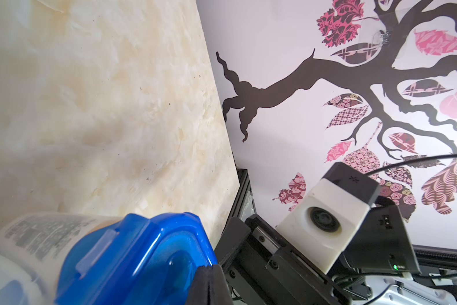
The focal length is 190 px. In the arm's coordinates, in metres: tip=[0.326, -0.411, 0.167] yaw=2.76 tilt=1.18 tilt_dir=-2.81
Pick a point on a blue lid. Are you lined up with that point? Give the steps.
Blue lid: at (129, 270)
Spot straight below the gripper: (49, 246)
Error right in the image ≈ -0.039 m (measured in the arm's xy plane; from this camera angle, the point appears right of the landing spot)
Error up in the image ≈ 0.012 m (measured in the arm's xy plane; from this camera angle, the point appears below the landing spot)
Image right, in the arm's axes = (cos(yaw), sin(yaw)) = (cos(2.76), sin(2.76)) = (-0.928, 0.372)
Image up, in the arm's axes = (-sin(yaw), cos(yaw)) = (-0.372, -0.928)
Move = error right × image right + error up × image up = -0.039 × (-0.928, 0.372) + 0.012 × (-0.372, -0.928) = (0.032, -0.026) m
New position = tip + move = (0.326, -0.411) + (0.032, -0.026) = (0.358, -0.437) m
Distance to move = √(0.032² + (-0.026)²) = 0.041 m
Lined up (within 0.02 m)? 0.041 ≥ 0.02, so no
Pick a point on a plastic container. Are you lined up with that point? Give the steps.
Plastic container: at (75, 281)
Spot straight below the gripper: (49, 246)
Error right in the image ≈ -0.046 m (measured in the arm's xy plane; from this camera angle, the point appears right of the landing spot)
Error up in the image ≈ 0.008 m (measured in the arm's xy plane; from this camera angle, the point appears below the landing spot)
Image right, in the arm's axes = (cos(yaw), sin(yaw)) = (cos(2.76), sin(2.76)) = (-0.928, 0.372)
Image up, in the arm's axes = (-sin(yaw), cos(yaw)) = (-0.372, -0.928)
Move = error right × image right + error up × image up = -0.046 × (-0.928, 0.372) + 0.008 × (-0.372, -0.928) = (0.040, -0.025) m
New position = tip + move = (0.326, -0.411) + (0.040, -0.025) = (0.366, -0.436) m
Distance to move = √(0.040² + (-0.025)²) = 0.047 m
Lined up (within 0.02 m)? 0.047 ≥ 0.02, so no
